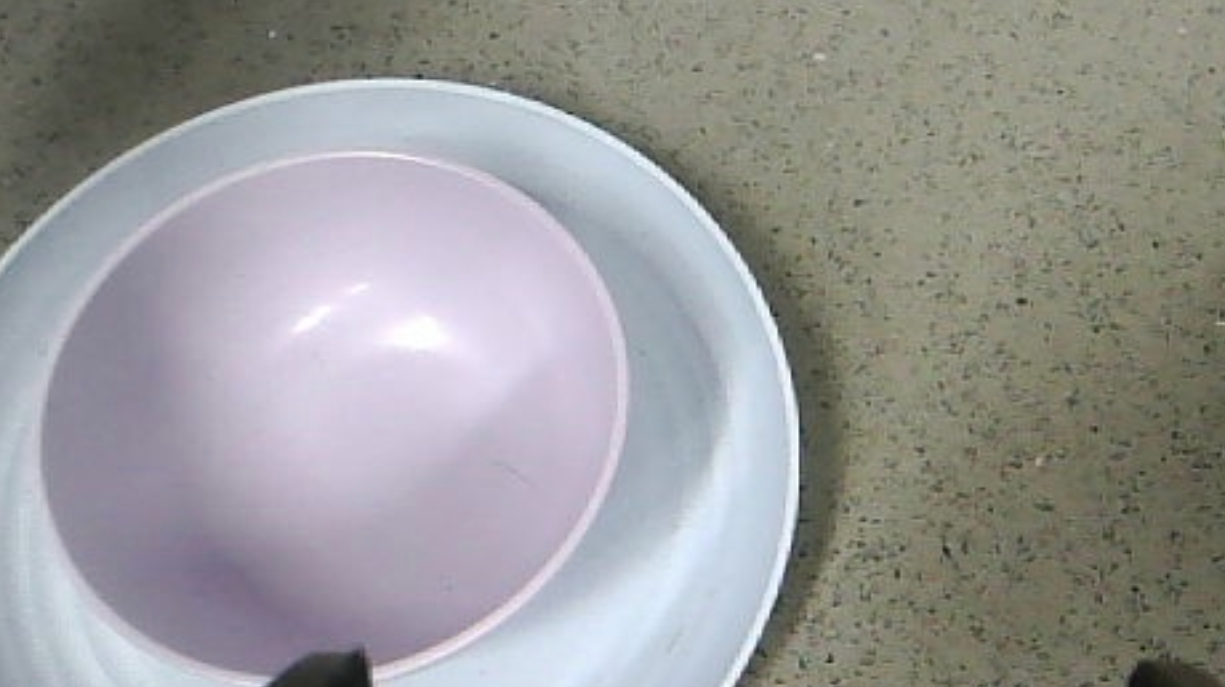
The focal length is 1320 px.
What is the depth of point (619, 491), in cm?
34.7
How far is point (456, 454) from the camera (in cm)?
33.9
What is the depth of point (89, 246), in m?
0.352
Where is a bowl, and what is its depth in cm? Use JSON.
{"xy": [334, 419], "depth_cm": 34.4}
